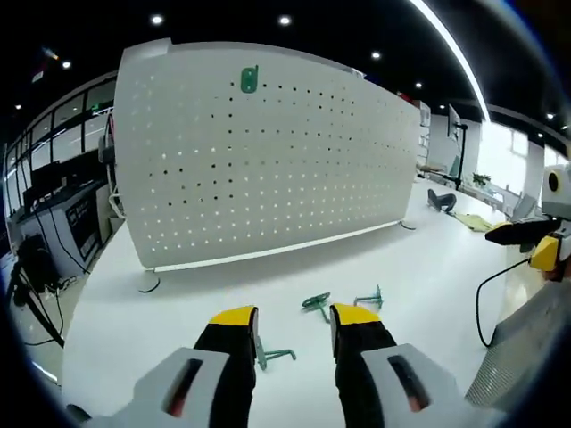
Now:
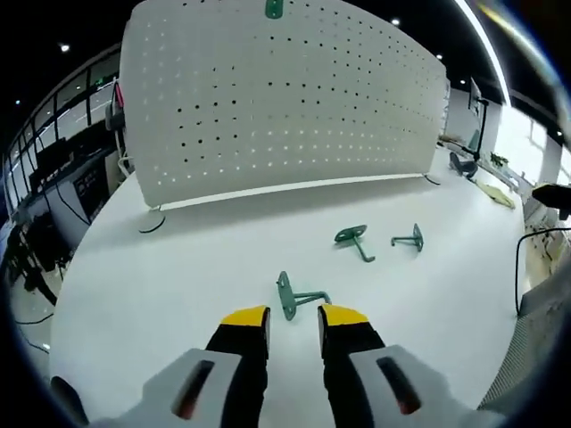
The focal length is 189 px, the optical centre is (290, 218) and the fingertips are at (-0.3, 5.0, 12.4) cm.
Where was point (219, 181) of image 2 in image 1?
[206, 247]
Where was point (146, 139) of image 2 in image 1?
[137, 197]
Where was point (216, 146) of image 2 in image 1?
[201, 215]
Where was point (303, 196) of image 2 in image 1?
[283, 261]
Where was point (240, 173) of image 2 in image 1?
[225, 240]
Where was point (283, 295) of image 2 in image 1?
[257, 353]
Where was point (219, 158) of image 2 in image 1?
[204, 226]
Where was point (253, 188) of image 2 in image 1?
[237, 253]
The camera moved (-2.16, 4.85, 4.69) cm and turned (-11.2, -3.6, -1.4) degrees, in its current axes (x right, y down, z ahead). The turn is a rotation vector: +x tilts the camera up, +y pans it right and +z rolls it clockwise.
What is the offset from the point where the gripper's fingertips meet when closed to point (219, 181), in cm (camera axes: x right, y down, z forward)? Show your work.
Match in image 1: (206, 247)
Lens distortion: too large to triangulate
Depth by eye ≈ 27.6 cm
Right of the camera ≈ -11.1 cm
Down from the camera ≈ -5.8 cm
From the fingertips = (right, down, depth) - fingertips = (-11.1, -5.8, 27.6) - (-0.3, 5.0, 12.4) = (-10.8, -10.8, 15.2) cm
Between the fingers? no
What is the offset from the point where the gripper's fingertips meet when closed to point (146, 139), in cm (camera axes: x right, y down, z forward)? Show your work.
Match in image 1: (137, 197)
Lens distortion: too large to triangulate
Depth by eye ≈ 19.4 cm
Right of the camera ≈ -20.5 cm
Down from the camera ≈ -11.3 cm
From the fingertips = (right, down, depth) - fingertips = (-20.5, -11.3, 19.4) - (-0.3, 5.0, 12.4) = (-20.2, -16.3, 7.0) cm
Between the fingers? no
